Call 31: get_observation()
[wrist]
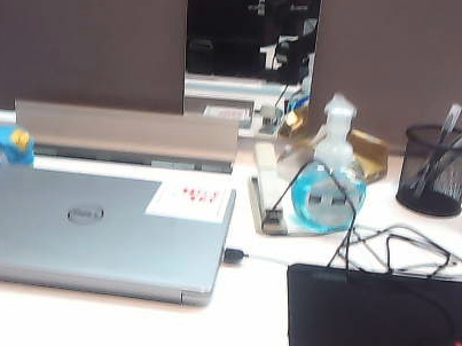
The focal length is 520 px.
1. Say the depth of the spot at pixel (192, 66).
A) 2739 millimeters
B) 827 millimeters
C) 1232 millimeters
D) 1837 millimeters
B)
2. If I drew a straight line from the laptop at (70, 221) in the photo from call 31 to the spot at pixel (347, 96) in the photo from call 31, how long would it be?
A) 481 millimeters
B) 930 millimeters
A)
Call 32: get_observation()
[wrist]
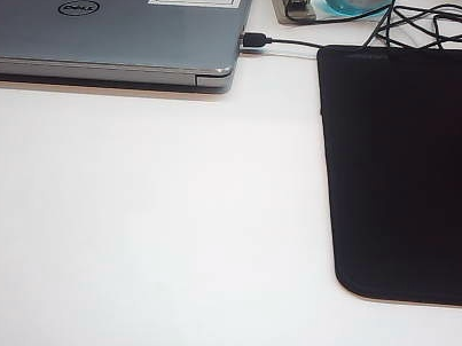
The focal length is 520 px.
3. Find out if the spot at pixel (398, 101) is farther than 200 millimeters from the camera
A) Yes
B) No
A)
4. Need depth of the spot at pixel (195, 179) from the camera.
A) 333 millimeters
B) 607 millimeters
A)
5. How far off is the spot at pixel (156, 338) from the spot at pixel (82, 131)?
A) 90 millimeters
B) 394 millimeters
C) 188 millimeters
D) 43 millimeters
C)
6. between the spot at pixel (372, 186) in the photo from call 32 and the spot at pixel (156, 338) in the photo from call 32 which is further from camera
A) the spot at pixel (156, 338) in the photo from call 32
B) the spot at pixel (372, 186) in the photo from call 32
B)
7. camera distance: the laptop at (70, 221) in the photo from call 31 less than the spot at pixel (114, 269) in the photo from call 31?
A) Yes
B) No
B)
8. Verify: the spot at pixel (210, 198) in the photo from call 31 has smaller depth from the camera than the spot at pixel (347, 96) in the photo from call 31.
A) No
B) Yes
B)
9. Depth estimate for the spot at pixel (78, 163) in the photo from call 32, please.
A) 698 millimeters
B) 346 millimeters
B)
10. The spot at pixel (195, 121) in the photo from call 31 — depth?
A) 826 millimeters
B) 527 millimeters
A)
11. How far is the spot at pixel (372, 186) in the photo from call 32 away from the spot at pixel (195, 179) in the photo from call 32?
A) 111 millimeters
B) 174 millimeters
A)
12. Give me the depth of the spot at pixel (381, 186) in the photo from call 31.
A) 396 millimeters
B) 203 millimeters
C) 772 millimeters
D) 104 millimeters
C)
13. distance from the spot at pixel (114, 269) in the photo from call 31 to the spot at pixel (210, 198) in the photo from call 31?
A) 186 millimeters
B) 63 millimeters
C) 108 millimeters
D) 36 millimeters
A)
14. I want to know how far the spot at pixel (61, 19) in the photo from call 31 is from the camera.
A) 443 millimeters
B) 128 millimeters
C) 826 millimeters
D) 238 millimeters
C)
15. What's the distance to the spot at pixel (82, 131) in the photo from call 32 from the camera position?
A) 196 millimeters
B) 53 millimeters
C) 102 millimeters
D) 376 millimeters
D)
